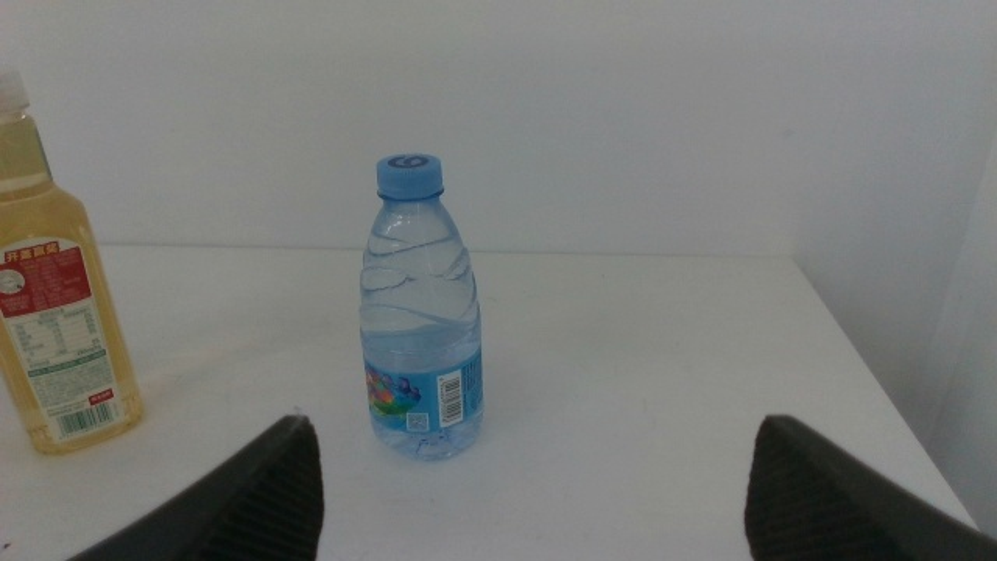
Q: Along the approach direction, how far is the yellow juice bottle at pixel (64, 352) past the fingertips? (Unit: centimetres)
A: 23.9 cm
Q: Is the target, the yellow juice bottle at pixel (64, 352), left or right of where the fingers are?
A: Left
